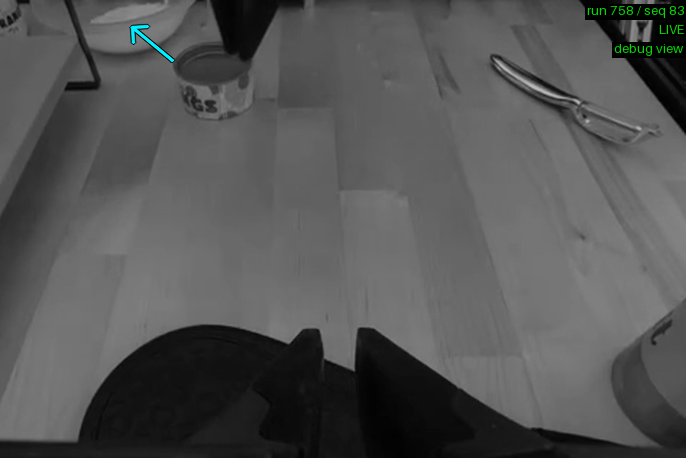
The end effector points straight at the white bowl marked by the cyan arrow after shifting 16 cm to the left and 11 cm up.
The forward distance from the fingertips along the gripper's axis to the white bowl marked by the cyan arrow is 38 cm.
